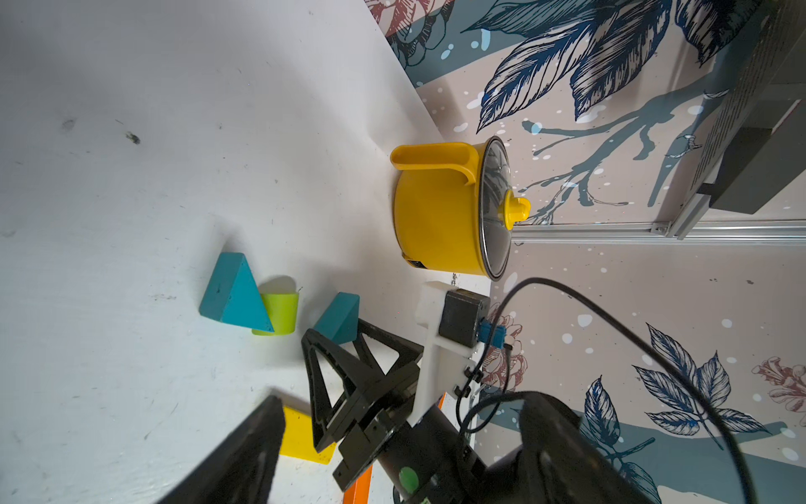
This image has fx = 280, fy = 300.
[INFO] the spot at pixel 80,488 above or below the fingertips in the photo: below
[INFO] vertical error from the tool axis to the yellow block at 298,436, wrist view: down 6.0 inches
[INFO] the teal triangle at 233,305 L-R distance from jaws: left 4.1 inches
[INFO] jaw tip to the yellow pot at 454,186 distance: 10.1 inches
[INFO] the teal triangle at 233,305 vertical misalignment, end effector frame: down 0.9 inches
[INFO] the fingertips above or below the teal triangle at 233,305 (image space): below
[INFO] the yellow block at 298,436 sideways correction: left 3.4 inches
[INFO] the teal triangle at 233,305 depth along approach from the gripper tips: 3.2 inches
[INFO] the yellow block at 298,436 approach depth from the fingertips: 3.2 inches
